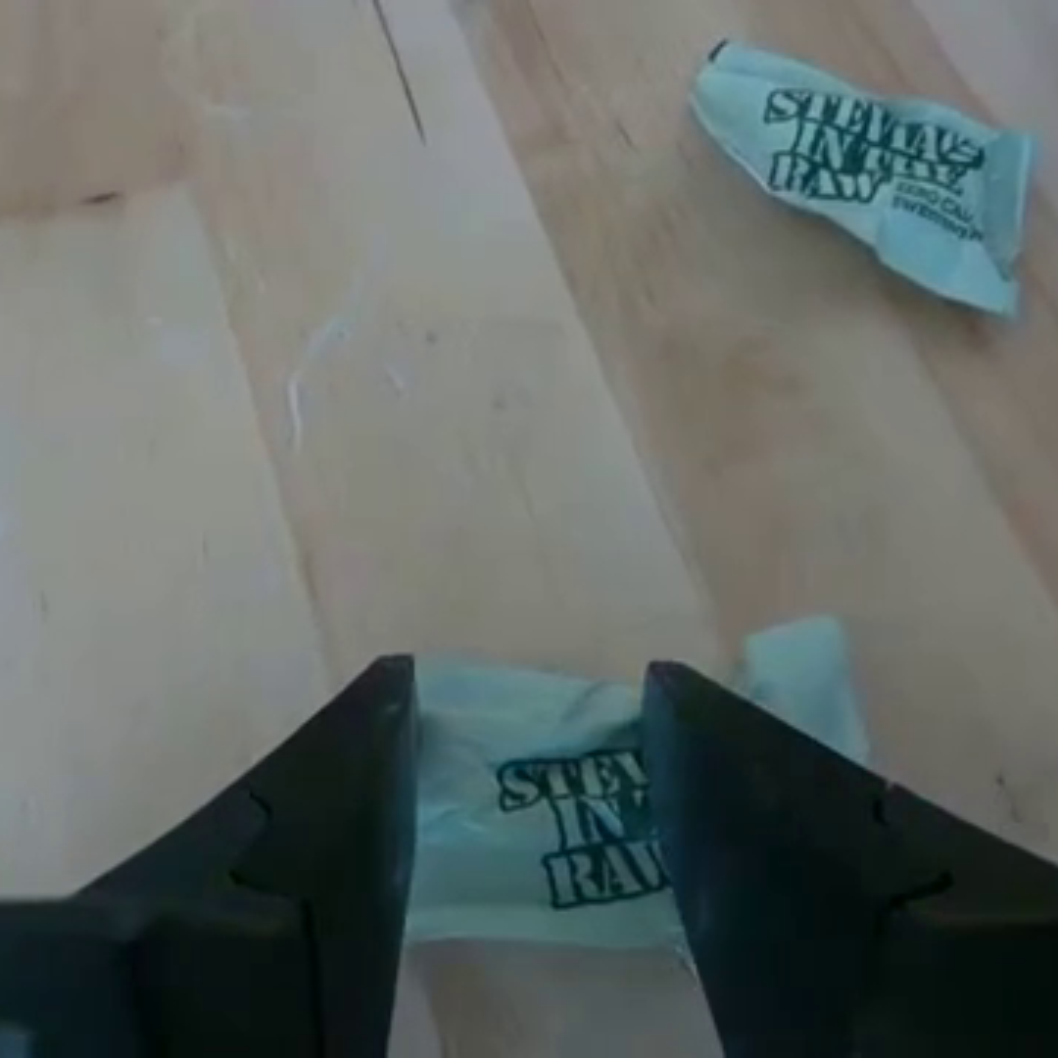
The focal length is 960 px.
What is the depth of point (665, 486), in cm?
12.1
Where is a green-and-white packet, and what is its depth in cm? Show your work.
Pixel: (891, 166)
Opposite edges: (697, 113), (1021, 228)
Size in pixels = √((1021 - 697)² + (228 - 113)²) = 344 px
Actual size ≈ 4.8 cm
Distance = focal length · actual size / size in pixels = 960 · 4.8 / 344 = 13.4 cm
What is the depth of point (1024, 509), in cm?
12.4
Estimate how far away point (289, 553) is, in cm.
11.5
